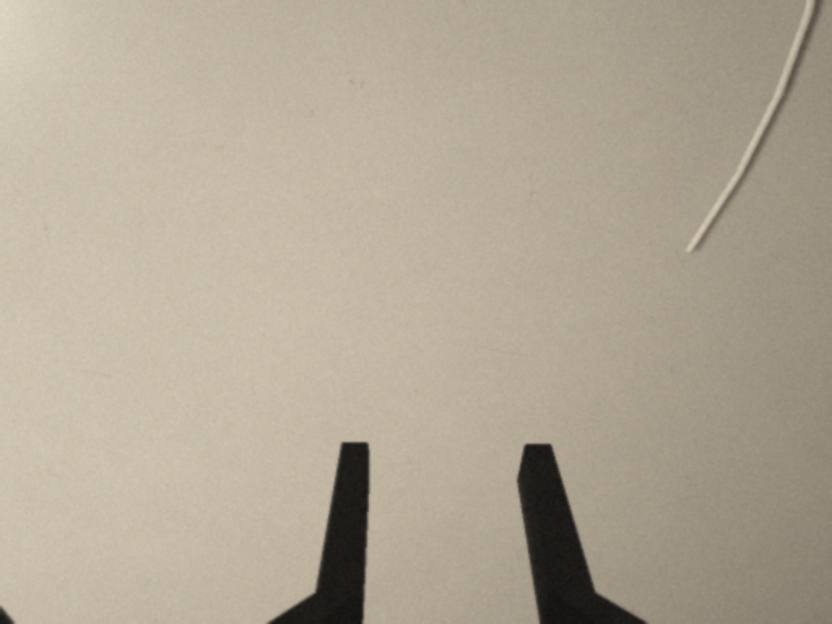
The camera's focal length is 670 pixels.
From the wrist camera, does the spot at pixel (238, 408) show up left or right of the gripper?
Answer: left
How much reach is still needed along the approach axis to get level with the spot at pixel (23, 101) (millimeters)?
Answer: 216
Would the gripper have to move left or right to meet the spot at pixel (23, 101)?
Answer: left
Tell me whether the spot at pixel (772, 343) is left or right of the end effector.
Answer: right
